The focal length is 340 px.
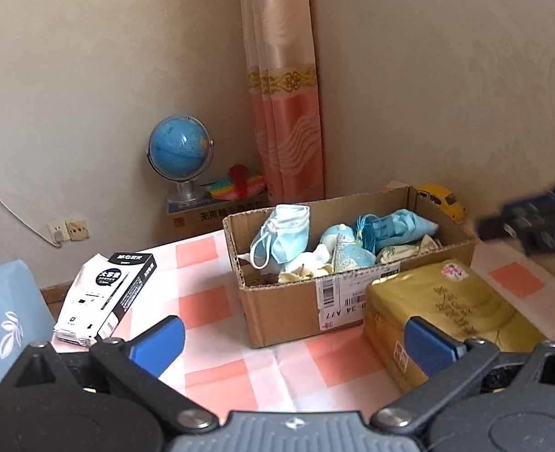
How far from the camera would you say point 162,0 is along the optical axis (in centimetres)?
94.4

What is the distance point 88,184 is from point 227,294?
1.04 m

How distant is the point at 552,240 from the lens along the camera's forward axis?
0.12 m

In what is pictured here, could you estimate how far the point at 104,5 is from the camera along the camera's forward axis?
2.886 feet

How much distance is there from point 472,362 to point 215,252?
1.277ft

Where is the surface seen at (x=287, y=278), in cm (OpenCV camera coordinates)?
(0.9, 5.0, 31.7)

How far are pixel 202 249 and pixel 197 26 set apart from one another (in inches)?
37.70

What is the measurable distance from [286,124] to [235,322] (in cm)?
64.1

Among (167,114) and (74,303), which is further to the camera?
(167,114)

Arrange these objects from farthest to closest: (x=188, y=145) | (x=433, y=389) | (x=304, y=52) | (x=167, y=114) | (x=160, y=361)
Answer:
(x=167, y=114)
(x=188, y=145)
(x=304, y=52)
(x=160, y=361)
(x=433, y=389)

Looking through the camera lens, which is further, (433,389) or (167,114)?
(167,114)

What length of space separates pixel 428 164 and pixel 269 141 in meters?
0.48

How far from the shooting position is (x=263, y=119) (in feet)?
2.99

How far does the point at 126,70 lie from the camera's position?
39.93 inches

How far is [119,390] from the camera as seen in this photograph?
0.241 feet

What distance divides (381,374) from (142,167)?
1150 mm

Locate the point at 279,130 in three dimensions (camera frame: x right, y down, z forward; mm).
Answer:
(3, -248, 858)

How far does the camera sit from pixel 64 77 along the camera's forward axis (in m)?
0.94

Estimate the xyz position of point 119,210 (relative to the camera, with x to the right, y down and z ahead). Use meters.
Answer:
(-0.615, -0.064, 1.211)

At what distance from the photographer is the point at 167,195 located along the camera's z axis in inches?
45.70

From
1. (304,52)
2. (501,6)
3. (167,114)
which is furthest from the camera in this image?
(167,114)

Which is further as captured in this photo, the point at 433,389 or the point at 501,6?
the point at 501,6

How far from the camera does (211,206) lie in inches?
42.04
